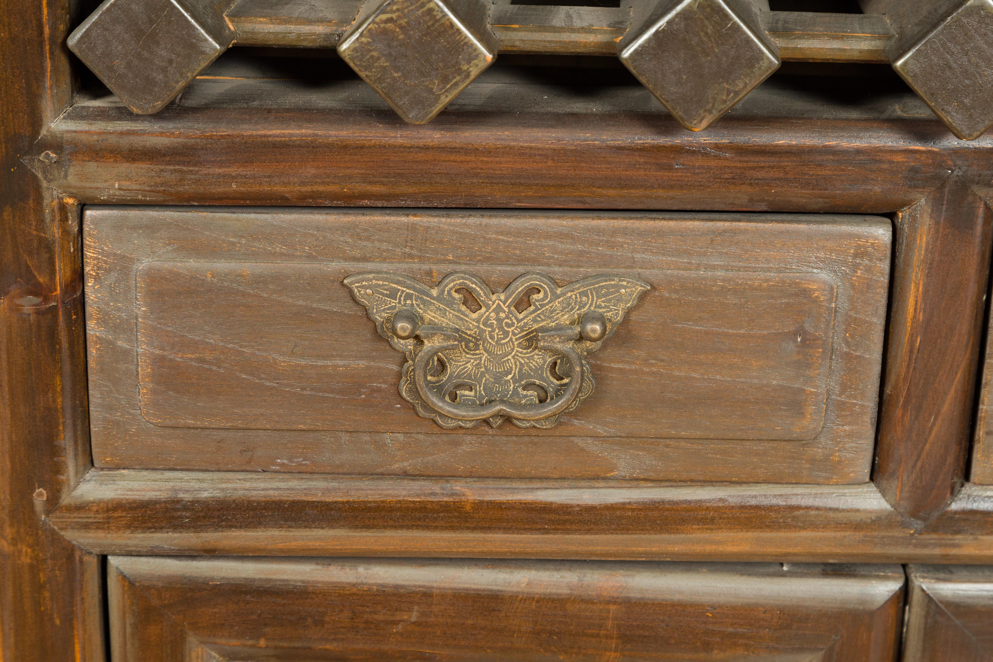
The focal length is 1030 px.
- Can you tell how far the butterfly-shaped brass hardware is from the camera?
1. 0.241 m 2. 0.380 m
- 2
